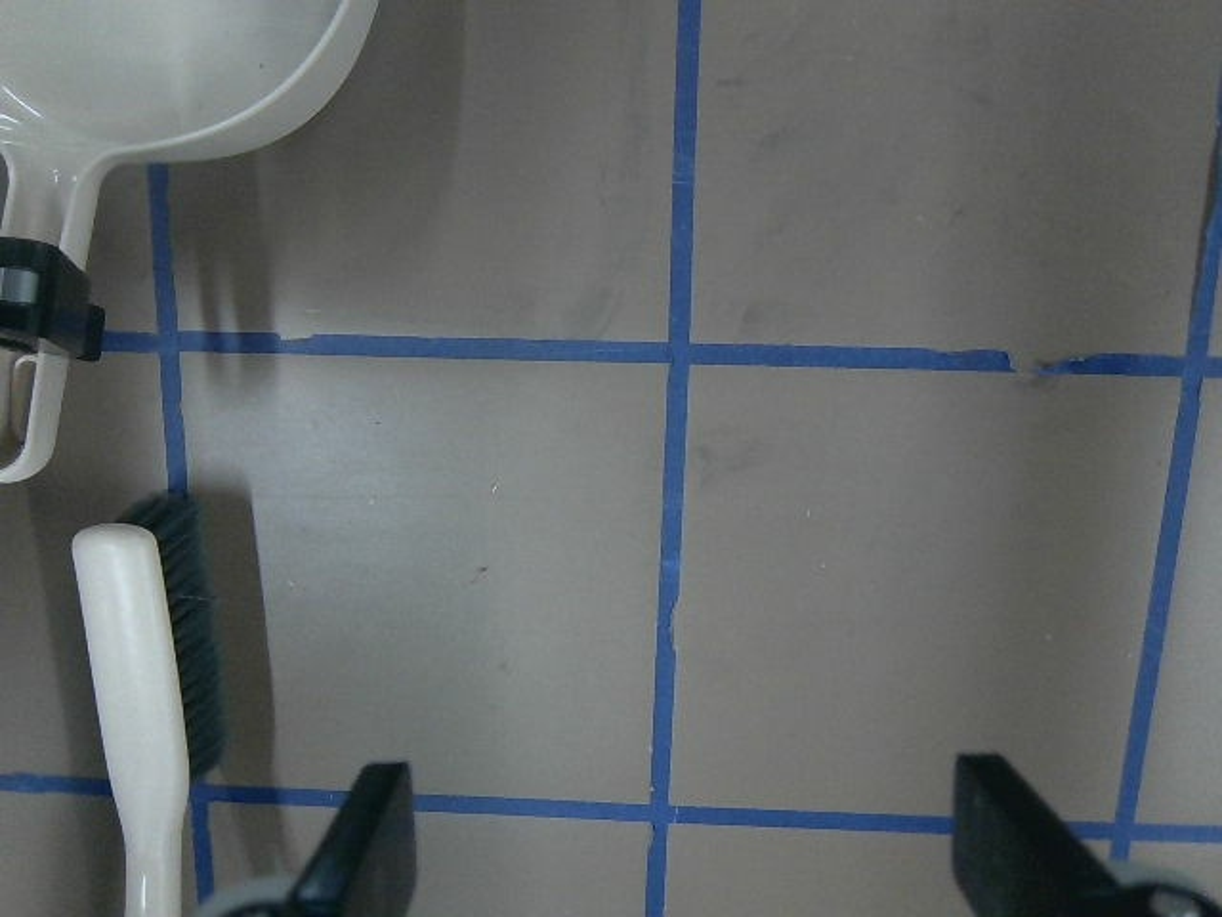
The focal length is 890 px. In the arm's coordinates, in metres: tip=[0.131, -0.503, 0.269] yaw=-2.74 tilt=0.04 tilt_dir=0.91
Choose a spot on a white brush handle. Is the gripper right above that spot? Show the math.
White brush handle: pixel (121, 583)
Spot straight below the gripper: (663, 509)
Gap right in the image ≈ -0.241 m
Gap up in the image ≈ -0.019 m
Image right, in the arm's axes = (cos(yaw), sin(yaw)) = (cos(-2.74), sin(-2.74)) = (-0.920, -0.391)
Image up, in the arm's axes = (-sin(yaw), cos(yaw)) = (0.391, -0.920)
Move = gap right · image right + gap up · image up = -0.241 · (-0.920, -0.391) + (-0.019) · (0.391, -0.920) = (0.214, 0.112) m
Goal = tip + move = (0.131, -0.503) + (0.214, 0.112) = (0.345, -0.391) m
Length of the move = √(0.214² + 0.112²) = 0.242 m
Lined up (within 0.02 m)? 0.242 ≥ 0.02, so no
